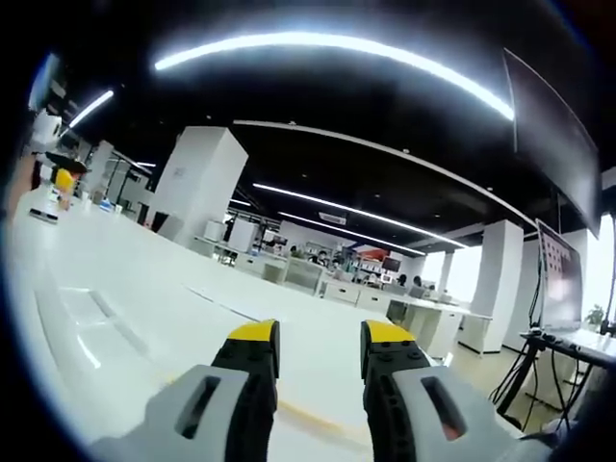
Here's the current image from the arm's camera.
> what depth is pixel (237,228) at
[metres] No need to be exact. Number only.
2.52
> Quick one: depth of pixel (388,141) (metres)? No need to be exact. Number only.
2.33
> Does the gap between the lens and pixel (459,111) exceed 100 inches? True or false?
false
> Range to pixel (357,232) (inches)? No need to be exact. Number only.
182
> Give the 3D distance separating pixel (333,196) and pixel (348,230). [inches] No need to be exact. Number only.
33
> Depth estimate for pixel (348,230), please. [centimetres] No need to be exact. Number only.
463
